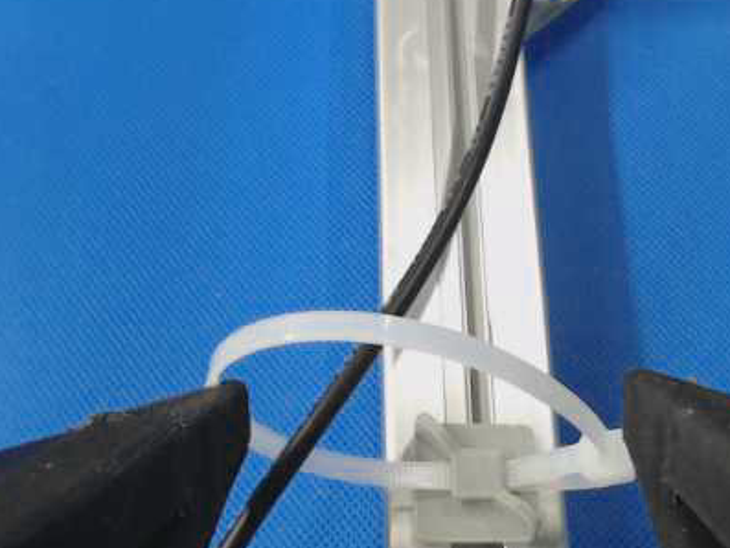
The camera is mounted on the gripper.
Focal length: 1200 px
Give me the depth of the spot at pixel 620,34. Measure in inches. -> 11.2 inches
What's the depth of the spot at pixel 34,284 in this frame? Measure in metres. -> 0.254 metres
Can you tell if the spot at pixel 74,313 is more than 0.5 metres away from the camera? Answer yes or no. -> no
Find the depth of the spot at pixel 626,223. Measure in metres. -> 0.254 metres
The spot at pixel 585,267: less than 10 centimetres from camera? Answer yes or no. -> no
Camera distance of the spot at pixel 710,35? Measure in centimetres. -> 28.2 centimetres
